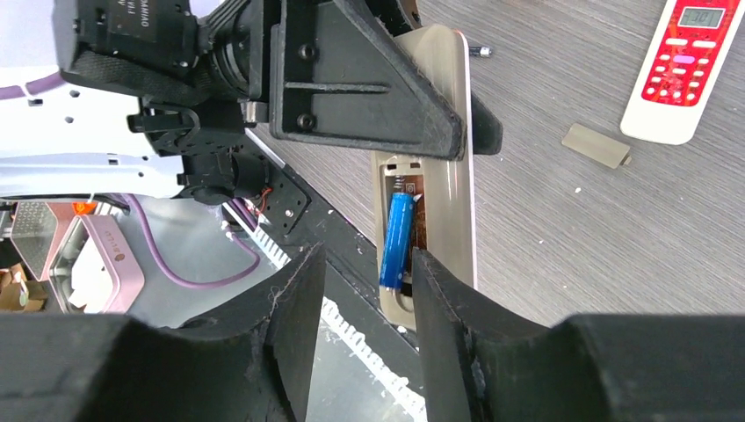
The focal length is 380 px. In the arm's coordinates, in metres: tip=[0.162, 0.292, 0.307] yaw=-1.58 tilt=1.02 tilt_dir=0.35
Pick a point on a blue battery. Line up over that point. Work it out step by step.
Blue battery: at (401, 201)
Going straight down, the gripper lands at: (390, 252)
Error right in the image ≈ 0.006 m
Error up in the image ≈ 0.022 m
Image right, in the arm's axes = (cos(yaw), sin(yaw)) = (cos(-1.58), sin(-1.58)) = (-0.009, -1.000)
Image up, in the arm's axes = (-sin(yaw), cos(yaw)) = (1.000, -0.009)
Move = error right × image right + error up × image up = 0.006 × (-0.009, -1.000) + 0.022 × (1.000, -0.009) = (0.022, -0.006) m
Goal = tip + move = (0.162, 0.292) + (0.022, -0.006) = (0.184, 0.286) m
Distance to move = √(0.022² + (-0.006)²) = 0.023 m
Lined up to begin with (within 0.02 m)? 0.023 ≥ 0.02, so no
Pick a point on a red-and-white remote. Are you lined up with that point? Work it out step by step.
Red-and-white remote: at (699, 22)
Going straight down, the gripper lands at: (390, 252)
Error right in the image ≈ 0.159 m
Error up in the image ≈ 0.182 m
Image right, in the arm's axes = (cos(yaw), sin(yaw)) = (cos(-1.58), sin(-1.58)) = (-0.009, -1.000)
Image up, in the arm's axes = (-sin(yaw), cos(yaw)) = (1.000, -0.009)
Move = error right × image right + error up × image up = 0.159 × (-0.009, -1.000) + 0.182 × (1.000, -0.009) = (0.181, -0.161) m
Goal = tip + move = (0.162, 0.292) + (0.181, -0.161) = (0.343, 0.131) m
Distance to move = √(0.181² + (-0.161)²) = 0.242 m
Lined up (within 0.02 m)? 0.242 ≥ 0.02, so no
